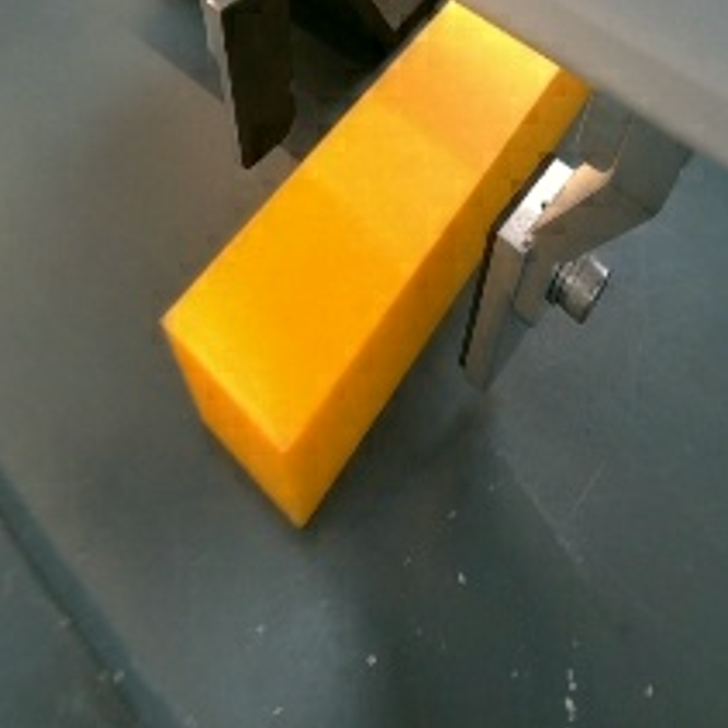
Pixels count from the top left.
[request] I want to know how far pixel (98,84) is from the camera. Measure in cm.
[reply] 20.1
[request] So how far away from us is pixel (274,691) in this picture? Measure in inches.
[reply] 4.8
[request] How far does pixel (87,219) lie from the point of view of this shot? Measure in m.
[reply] 0.174
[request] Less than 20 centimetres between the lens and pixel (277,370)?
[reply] Yes.
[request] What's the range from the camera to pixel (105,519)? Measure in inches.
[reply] 5.3
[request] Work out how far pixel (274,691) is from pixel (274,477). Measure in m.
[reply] 0.036
